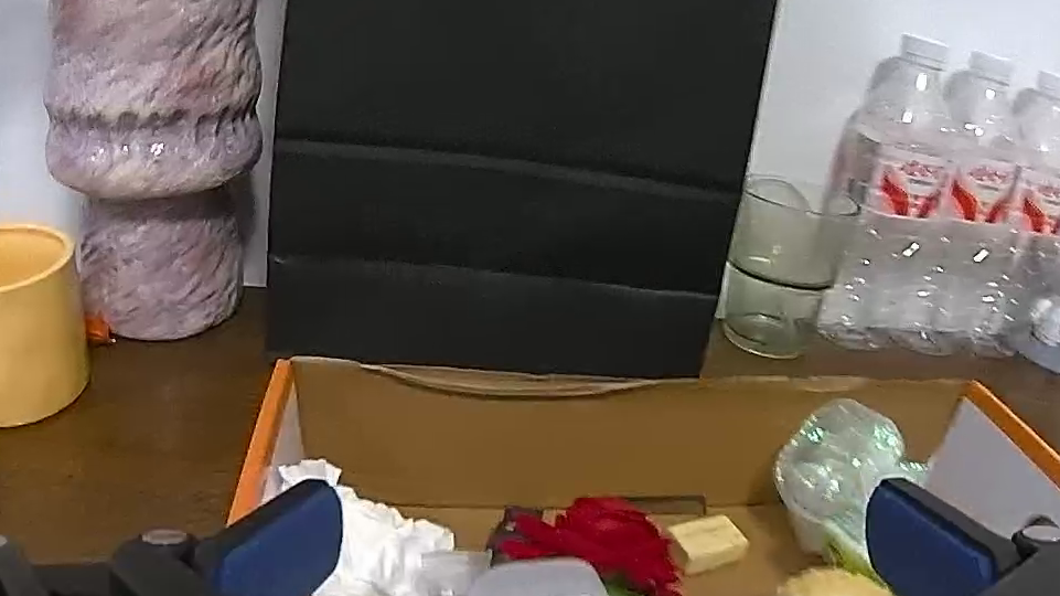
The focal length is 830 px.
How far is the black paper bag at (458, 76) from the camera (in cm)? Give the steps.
Actual size ≈ 24.8 cm
Endpoints: (283, 52), (753, 118)
Size in the image = √((753 - 283)² + (118 - 52)²) = 475 px
Depth = focal length · actual size / size in the image = 830 · 24.8 / 475 = 43.3 cm
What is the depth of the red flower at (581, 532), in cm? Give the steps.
Actual size ≈ 5.5 cm
Endpoints: (520, 515), (672, 559)
Size in the image = √((672 - 520)² + (559 - 515)²) = 158 px
Depth = focal length · actual size / size in the image = 830 · 5.5 / 158 = 28.9 cm
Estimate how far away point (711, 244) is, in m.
0.458
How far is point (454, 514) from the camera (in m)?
0.350
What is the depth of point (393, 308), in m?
0.444
